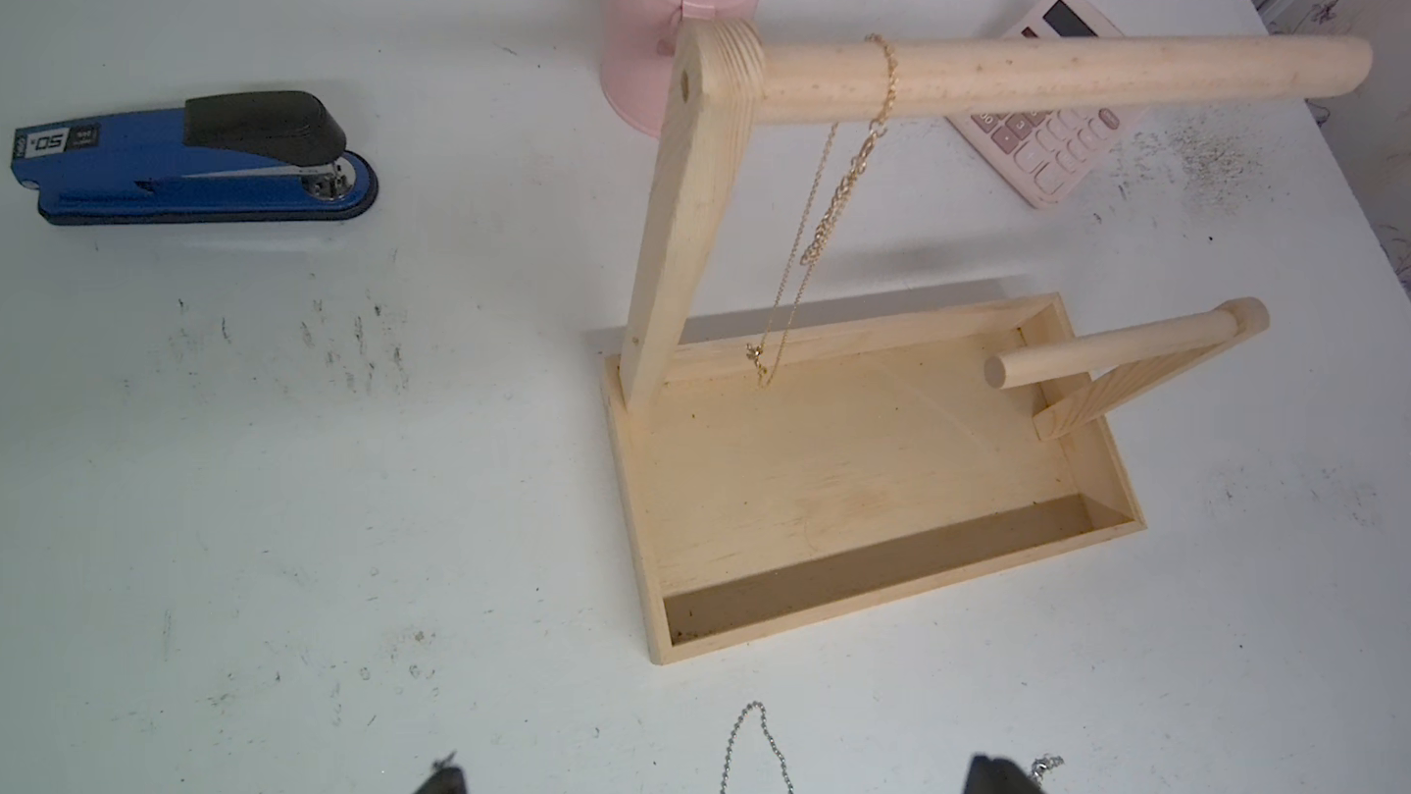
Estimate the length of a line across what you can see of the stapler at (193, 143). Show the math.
True size ≈ 6.0 cm
Edges: (192, 99), (195, 221)
Size in pixels = √((195 − 192)² + (221 − 99)²) = 122 px
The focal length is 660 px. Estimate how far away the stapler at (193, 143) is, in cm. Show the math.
Depth = focal length × true size ÷ size in pixels = 660 × 6.0 ÷ 122 = 32.5 cm
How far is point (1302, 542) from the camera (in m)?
0.47
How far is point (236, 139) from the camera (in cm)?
32.3
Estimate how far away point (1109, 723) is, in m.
0.39
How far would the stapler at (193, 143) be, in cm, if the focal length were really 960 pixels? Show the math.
Depth = focal length × true size ÷ size in pixels = 960 × 6.0 ÷ 122 = 47.2 cm
